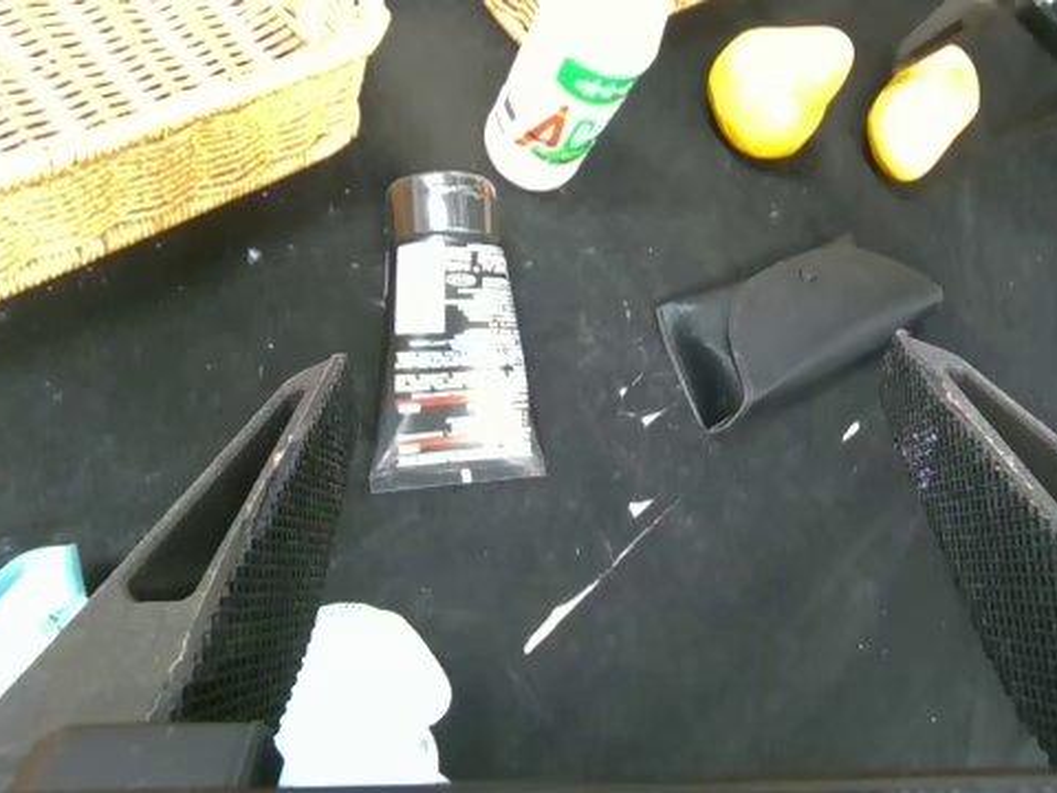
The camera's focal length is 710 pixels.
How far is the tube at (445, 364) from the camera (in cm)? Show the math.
True size ≈ 12.9 cm
Opposite edges: (426, 172), (458, 484)
Apparent size = √((458 - 426)² + (484 - 172)²) = 314 px
Distance = focal length · true size / apparent size = 710 · 12.9 / 314 = 29.2 cm
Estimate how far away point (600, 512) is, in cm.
32.1
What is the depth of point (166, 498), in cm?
25.7
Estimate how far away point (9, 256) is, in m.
0.243
